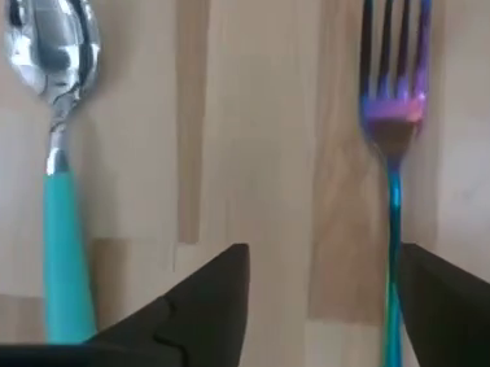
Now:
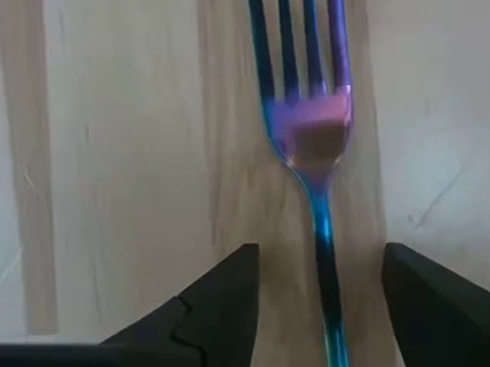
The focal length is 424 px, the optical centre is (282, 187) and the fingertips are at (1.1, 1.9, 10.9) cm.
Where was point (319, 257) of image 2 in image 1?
[390, 216]
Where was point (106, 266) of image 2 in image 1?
[236, 203]
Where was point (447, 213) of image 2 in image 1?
[485, 194]
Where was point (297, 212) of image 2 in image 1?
[376, 180]
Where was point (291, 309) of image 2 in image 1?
[364, 252]
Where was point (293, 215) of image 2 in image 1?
[373, 183]
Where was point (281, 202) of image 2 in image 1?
[366, 171]
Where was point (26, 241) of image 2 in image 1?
[181, 177]
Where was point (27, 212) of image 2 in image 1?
[185, 157]
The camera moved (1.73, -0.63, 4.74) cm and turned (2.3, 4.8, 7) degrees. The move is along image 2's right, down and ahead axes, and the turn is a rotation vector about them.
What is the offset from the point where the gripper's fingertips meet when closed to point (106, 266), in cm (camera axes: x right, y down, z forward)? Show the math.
Same point in image 1: (236, 203)
Lens distortion: small
With the camera's turn undone = (236, 203) rotated by (-2.3, -4.8, -7) degrees = (203, 228)
Disparity in x = 203 - 106 = 97 px
Pixels from centre = 203 - 282 = -79 px
Depth = (focal length * move right - pixels from centre * move ahead) / disparity = (424 * 1.73 - (-79) * 4.74) / 97 = (733.52 - (-374.46)) / 97 = 1107.98 / 97 = 11.4 cm
Right of the camera = (x - centre x) * depth / focal length = (106 - 282) * 11.4 / 424 = -4.7 cm
Down from the camera = (y - centre y) * depth / focal length = (266 - 187) * 11.4 / 424 = 2.1 cm
From the fingertips = (right, down, depth) - fingertips = (-4.7, 2.1, 11.4) - (1.1, 1.9, 10.9) = (-5.8, 0.2, 0.5) cm
If I closed now, would that point be between the fingertips? no
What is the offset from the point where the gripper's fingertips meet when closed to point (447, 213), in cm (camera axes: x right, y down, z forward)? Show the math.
Same point in image 1: (485, 194)
Lens distortion: small
With the camera's turn undone = (485, 194) rotated by (-2.3, -4.8, -7) degrees = (443, 189)
Disparity in y = 189 - 213 = -24 px
Pixels from centre = 189 - 187 = 2 px
Depth = (focal length * move down - pixels from centre * move ahead) / disparity = (424 * (-0.63) - 2 * 4.74) / (-24) = (-267.12 - 9.48) / (-24) = -276.6 / (-24) = 11.5 cm
Right of the camera = (x - centre x) * depth / focal length = (447 - 282) * 11.5 / 424 = 4.5 cm
Down from the camera = (y - centre y) * depth / focal length = (213 - 187) * 11.5 / 424 = 0.7 cm
From the fingertips = (right, down, depth) - fingertips = (4.5, 0.7, 11.5) - (1.1, 1.9, 10.9) = (3.4, -1.2, 0.6) cm
If I closed now, would that point be between the fingertips? maybe
